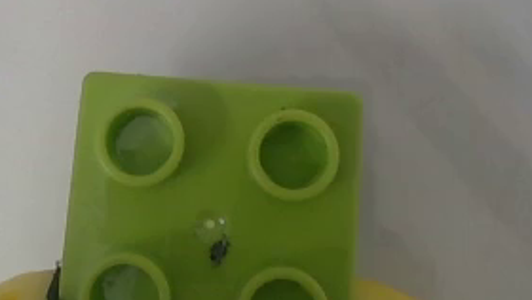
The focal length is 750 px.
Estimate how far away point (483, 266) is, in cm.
10.4
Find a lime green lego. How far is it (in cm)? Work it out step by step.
Location: (209, 234)
Edge pixels: (69, 217), (353, 240)
Size in pixels = sqrt((353 - 69)**2 + (240 - 217)**2) = 285 px
True size ~ 3.1 cm
Distance = focal length * true size / size in pixels = 750 * 3.1 / 285 = 8.2 cm
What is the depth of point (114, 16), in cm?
11.4
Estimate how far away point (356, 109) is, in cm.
8.2
